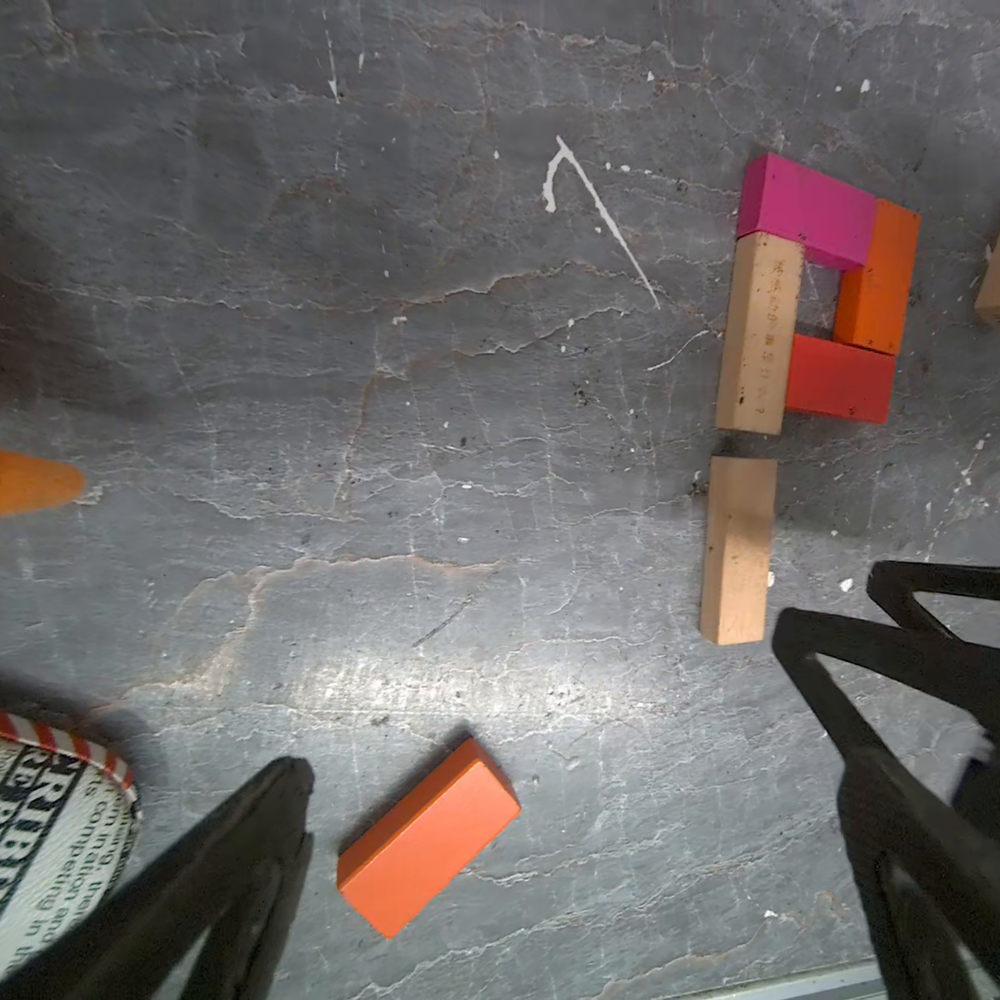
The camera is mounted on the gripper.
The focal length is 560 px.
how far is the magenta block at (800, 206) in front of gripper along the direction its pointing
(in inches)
7.5 in.
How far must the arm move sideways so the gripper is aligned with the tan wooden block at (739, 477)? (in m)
Right by 0.067 m.
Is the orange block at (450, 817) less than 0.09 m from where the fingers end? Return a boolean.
False
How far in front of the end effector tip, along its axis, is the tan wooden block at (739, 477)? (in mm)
147 mm.
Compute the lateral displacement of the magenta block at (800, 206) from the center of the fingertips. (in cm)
Right by 9.1 cm.
